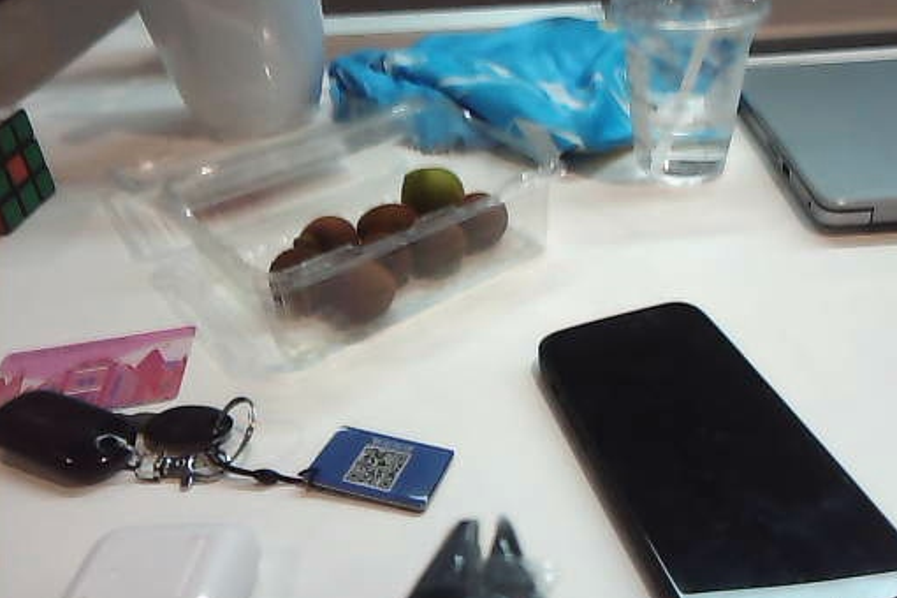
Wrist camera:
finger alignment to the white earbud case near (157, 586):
115 mm to the left, 133 mm down
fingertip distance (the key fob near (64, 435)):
287 mm
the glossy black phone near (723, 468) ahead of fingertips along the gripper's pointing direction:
148 mm
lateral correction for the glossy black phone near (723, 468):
right
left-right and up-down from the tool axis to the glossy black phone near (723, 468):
66 mm to the right, 136 mm down
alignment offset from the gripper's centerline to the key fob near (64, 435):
185 mm to the left, 140 mm down
